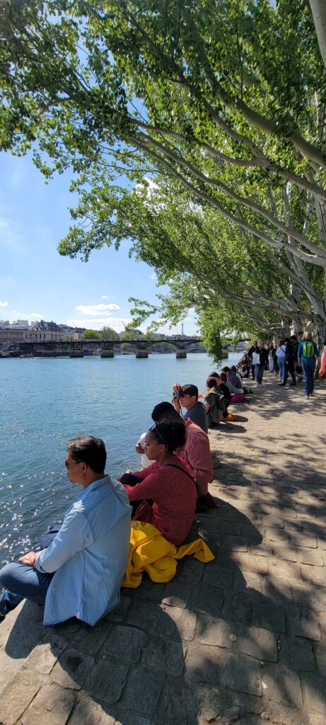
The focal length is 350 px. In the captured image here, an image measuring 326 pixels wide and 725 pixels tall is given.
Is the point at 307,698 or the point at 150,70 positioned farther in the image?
the point at 150,70

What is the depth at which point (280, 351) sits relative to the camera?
1473 centimetres

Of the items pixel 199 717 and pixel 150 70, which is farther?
pixel 150 70

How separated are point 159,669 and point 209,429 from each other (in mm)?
6215

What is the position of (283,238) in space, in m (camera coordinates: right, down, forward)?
(3.86, -3.96, 11.08)

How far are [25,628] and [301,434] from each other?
6482mm

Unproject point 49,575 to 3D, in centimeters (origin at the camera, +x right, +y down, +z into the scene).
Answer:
(-80, 150, 243)

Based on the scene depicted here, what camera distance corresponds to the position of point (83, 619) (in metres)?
2.24

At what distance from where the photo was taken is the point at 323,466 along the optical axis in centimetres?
556

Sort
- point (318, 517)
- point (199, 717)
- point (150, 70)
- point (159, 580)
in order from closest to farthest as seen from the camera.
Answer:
point (199, 717) < point (159, 580) < point (318, 517) < point (150, 70)

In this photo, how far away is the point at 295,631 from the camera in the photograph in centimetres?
232

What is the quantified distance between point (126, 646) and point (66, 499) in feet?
16.6

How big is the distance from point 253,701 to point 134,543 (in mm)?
1245

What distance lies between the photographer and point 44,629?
2.36 m

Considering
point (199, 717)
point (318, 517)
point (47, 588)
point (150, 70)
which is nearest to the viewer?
point (199, 717)

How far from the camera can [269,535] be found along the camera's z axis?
3.53m

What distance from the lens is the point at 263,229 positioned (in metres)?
14.9

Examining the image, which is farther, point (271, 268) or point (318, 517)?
point (271, 268)

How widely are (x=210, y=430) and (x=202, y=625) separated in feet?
18.9

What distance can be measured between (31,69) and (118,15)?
180 cm

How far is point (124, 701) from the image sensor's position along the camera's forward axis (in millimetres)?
1888

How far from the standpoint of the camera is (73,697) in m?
1.91

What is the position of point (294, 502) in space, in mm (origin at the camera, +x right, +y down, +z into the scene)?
(1642, 1743, 4309)
